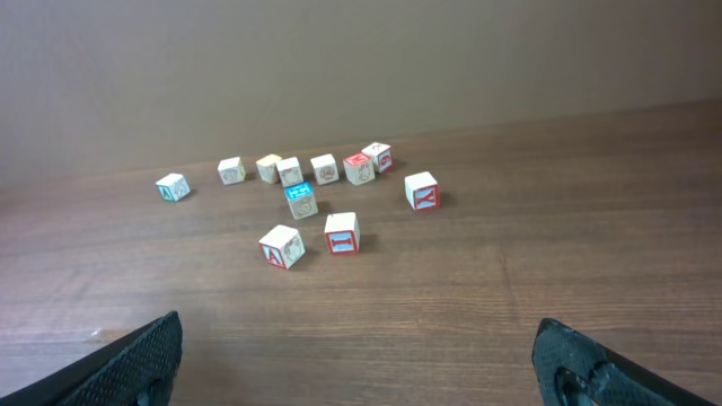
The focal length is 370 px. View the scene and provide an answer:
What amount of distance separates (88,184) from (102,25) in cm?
28.5

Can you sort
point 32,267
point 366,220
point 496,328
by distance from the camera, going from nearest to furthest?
point 496,328, point 366,220, point 32,267

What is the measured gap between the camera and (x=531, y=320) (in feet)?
0.89

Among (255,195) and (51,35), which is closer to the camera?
(255,195)

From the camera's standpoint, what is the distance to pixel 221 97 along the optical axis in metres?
0.59

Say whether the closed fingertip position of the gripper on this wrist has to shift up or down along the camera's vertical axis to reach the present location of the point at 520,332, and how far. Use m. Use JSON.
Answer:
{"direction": "down", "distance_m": 0.060}

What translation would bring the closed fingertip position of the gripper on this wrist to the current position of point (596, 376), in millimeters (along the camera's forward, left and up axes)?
(-24, -47, 1)

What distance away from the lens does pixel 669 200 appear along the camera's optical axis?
353mm

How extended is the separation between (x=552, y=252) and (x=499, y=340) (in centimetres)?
10.9

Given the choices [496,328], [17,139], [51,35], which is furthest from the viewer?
[17,139]

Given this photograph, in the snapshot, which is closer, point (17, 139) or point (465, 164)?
point (465, 164)

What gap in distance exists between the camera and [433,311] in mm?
293

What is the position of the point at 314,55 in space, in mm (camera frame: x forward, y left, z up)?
(540, 64, 216)

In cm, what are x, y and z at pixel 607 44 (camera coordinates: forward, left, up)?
(49.0, -33.8, 21.3)

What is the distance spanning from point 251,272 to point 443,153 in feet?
1.00

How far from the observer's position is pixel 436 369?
25.2 centimetres

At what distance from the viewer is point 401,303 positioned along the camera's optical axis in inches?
12.02

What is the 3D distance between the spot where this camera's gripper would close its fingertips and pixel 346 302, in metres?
0.23

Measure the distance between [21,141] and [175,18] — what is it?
16.37 inches

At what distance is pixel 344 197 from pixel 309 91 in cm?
20.6

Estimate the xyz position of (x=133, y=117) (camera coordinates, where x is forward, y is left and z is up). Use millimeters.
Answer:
(625, 385, 145)

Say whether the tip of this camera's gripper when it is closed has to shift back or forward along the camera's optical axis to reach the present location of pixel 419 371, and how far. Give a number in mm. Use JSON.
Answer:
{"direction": "forward", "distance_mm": 158}

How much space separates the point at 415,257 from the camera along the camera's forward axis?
0.35 meters

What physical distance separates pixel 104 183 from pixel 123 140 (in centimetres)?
8.6

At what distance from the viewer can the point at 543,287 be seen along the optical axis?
0.29m

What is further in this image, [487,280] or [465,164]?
[465,164]

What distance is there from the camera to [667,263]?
11.46 inches
